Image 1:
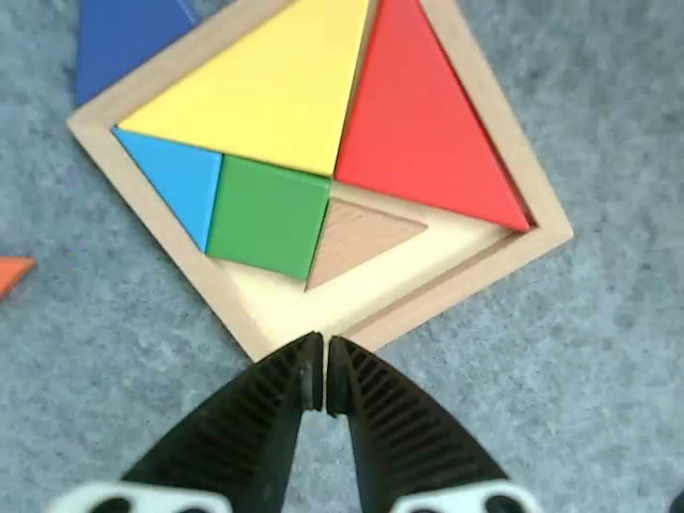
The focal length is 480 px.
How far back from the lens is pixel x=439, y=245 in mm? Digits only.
171
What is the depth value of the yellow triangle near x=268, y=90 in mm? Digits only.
148
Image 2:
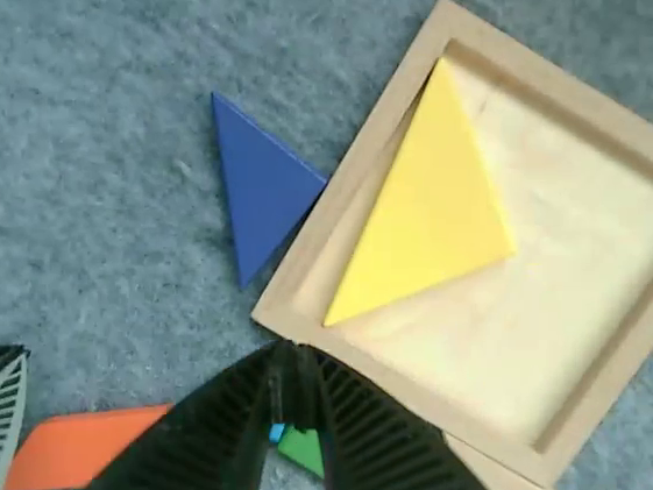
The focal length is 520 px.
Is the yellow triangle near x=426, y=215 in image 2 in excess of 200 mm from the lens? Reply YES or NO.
NO
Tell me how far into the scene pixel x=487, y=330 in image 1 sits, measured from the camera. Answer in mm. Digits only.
184
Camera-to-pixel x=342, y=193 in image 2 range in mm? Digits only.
171
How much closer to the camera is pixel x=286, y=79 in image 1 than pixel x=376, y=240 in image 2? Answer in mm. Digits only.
23
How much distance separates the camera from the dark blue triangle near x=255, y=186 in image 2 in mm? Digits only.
171
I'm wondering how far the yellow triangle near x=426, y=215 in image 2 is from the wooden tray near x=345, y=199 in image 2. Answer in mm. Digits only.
27
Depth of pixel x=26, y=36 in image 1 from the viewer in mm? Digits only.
149
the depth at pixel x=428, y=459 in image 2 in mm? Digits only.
88
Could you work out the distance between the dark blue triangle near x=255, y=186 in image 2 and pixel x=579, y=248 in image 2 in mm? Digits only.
110
